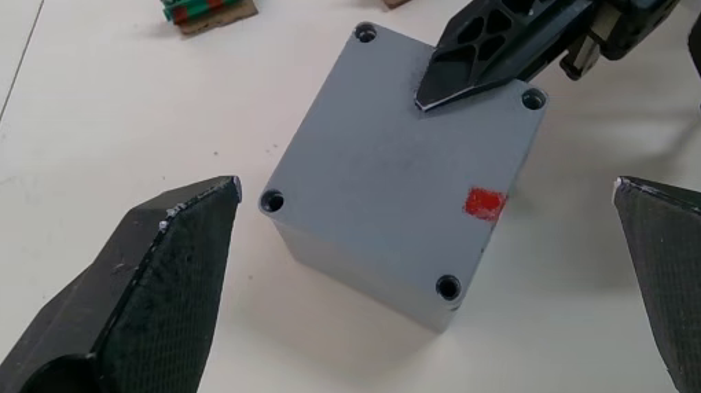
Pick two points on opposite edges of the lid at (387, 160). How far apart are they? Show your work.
Real span ≈ 7.2 cm
Edges: (304, 119), (499, 217)
Span in pixels = √((499 − 304)² + (217 − 119)²) = 218 px
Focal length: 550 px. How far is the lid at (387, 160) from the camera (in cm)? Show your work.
Depth = focal length × real span / span in pixels = 550 × 7.2 / 218 = 18.2 cm
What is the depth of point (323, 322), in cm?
21.2
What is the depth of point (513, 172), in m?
0.173
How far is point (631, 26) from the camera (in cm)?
18.3
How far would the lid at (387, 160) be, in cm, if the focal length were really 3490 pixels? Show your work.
Depth = focal length × real span / span in pixels = 3490 × 7.2 / 218 = 115.3 cm
